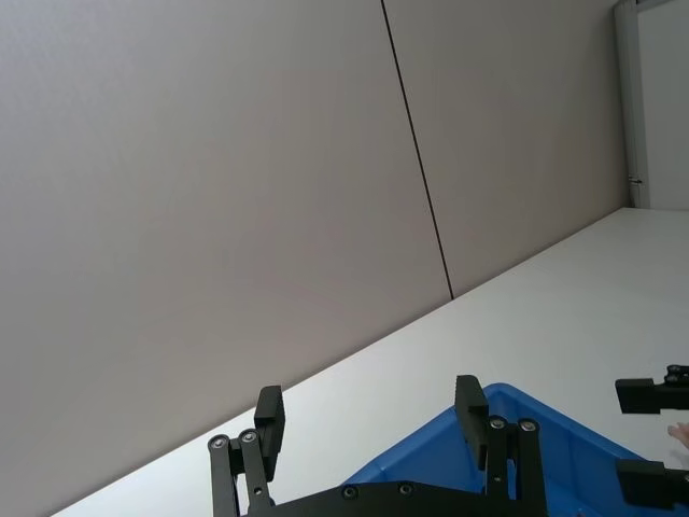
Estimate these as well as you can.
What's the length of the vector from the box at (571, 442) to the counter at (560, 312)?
289 millimetres
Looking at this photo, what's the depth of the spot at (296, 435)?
459 millimetres
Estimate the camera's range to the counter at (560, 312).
543 millimetres
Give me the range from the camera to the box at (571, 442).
287 millimetres
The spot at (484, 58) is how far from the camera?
610 millimetres
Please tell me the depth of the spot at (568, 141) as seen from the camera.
710 millimetres
